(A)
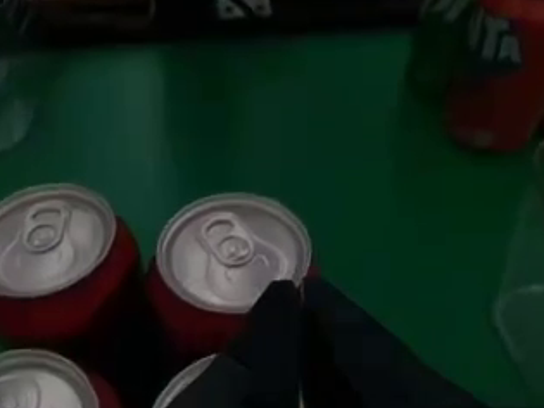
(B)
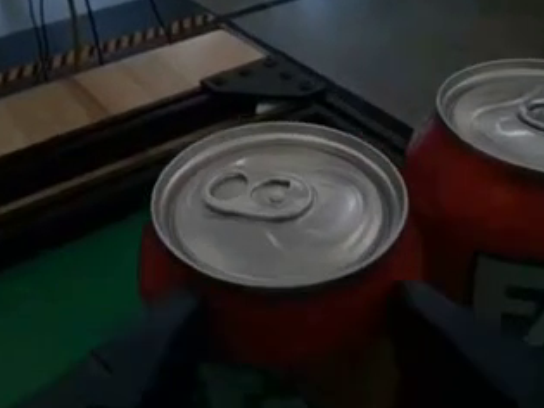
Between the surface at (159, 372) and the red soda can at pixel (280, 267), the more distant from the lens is the red soda can at pixel (280, 267).
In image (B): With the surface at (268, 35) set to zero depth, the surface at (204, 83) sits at -213.8 centimeters.
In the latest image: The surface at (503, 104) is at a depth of 14.5 centimeters.
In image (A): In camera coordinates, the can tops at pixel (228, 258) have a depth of 19.3 centimeters.
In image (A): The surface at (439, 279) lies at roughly 34.3 centimeters from the camera.
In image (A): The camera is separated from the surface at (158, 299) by 18.8 centimeters.
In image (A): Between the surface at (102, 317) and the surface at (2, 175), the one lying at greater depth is the surface at (2, 175).
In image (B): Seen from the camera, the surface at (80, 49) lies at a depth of 238.8 centimeters.
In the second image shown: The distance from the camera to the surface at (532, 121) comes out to 13.7 centimeters.
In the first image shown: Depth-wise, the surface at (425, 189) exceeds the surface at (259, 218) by 19.1 centimeters.
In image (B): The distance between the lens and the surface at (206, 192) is 11.5 centimeters.
